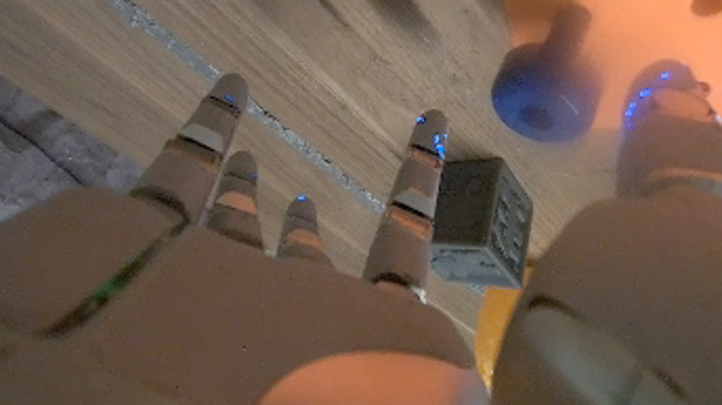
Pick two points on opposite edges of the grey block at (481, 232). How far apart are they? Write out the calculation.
Actual size ≈ 6.7 cm
Edge pixels: (474, 281), (492, 159)
Size in pixels = √((492 − 474)² + (281 − 159)²) = 123 px
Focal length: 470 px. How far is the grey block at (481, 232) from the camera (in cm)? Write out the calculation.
Depth = focal length × actual size / size in pixels = 470 × 6.7 / 123 = 25.6 cm
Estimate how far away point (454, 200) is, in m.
0.271
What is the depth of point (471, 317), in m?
0.553
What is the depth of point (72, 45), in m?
0.333
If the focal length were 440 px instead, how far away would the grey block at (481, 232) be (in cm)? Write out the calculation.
Depth = focal length × actual size / size in pixels = 440 × 6.7 / 123 = 24.0 cm
